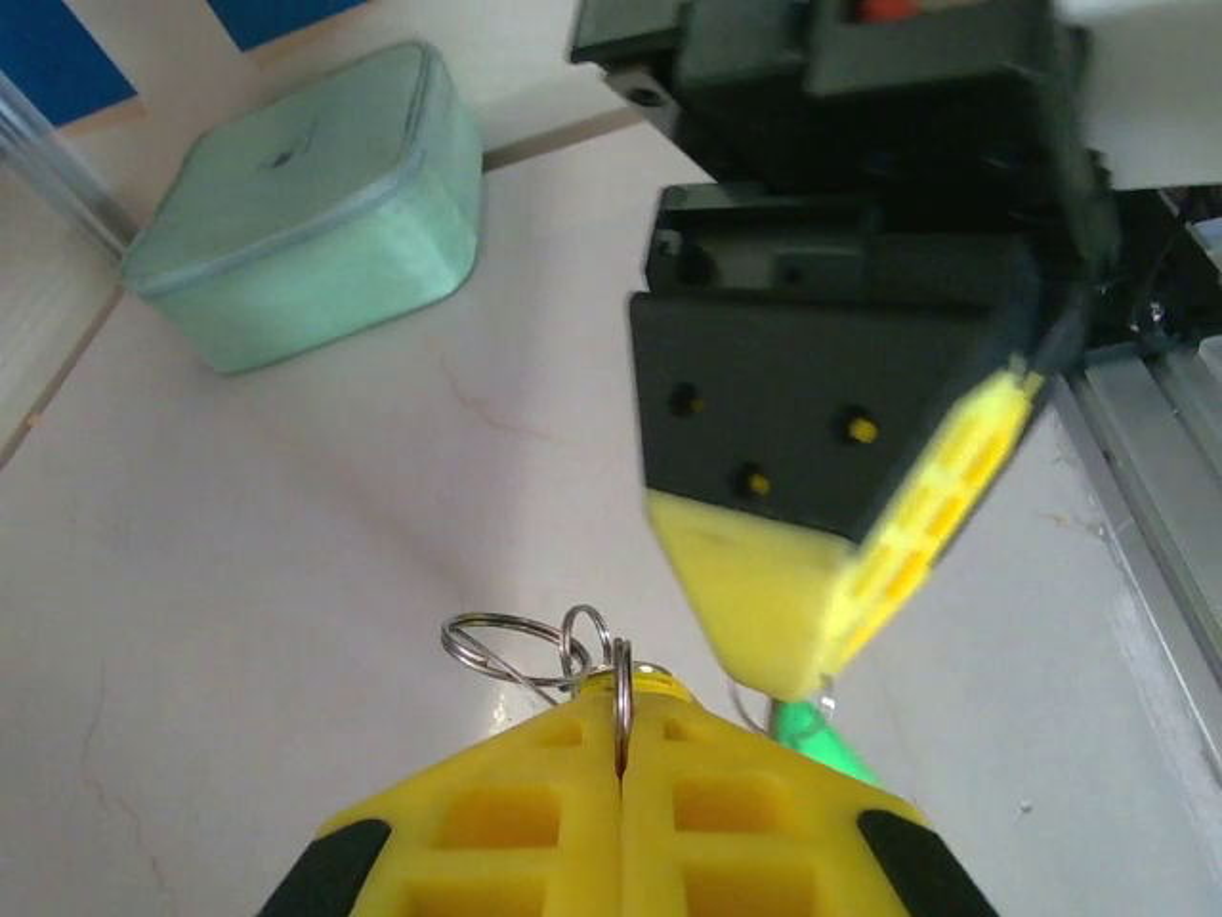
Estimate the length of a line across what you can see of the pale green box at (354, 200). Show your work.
Real size ≈ 27.8 cm
Opposite edges: (147, 300), (480, 141)
Size in the image = sqrt((480 - 147)^2 + (300 - 141)^2) = 369 px
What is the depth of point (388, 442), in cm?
44.0
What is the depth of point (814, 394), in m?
0.104
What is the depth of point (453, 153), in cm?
54.8
